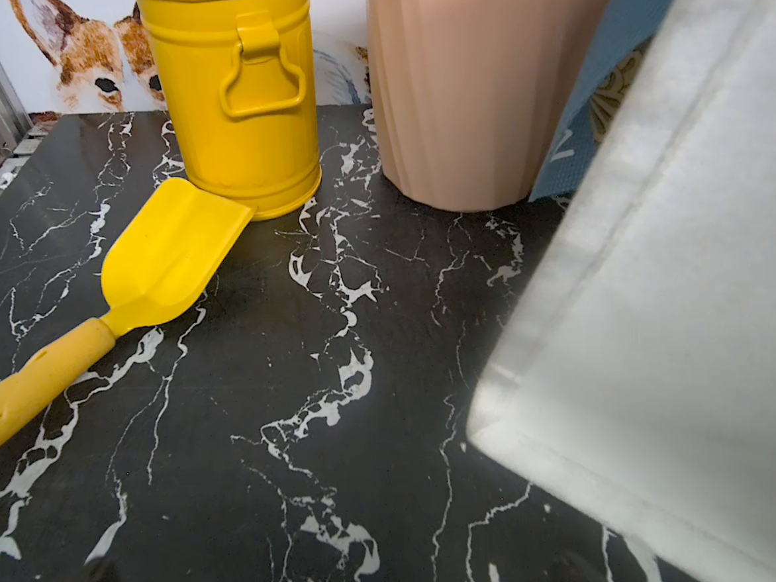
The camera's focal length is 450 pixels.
Q: Which direction would be a mistaken instruction for sliding from the potted plant seen at (484, 14) over to the yellow scoop seen at (171, 248) in this image, left or right?
A) left
B) right
A: B
Q: If the wrist camera were rolled a full turn about its viewing axis before the shot, which side of the potted plant seen at (484, 14) would the yellow scoop seen at (171, 248) appear on, left or right?
A) right
B) left
A: B
Q: If you swept your eyes down from the top edge of the picture, which of the potted plant seen at (484, 14) or the yellow scoop seen at (171, 248) would you come to first?
A) the potted plant
B) the yellow scoop
A: A
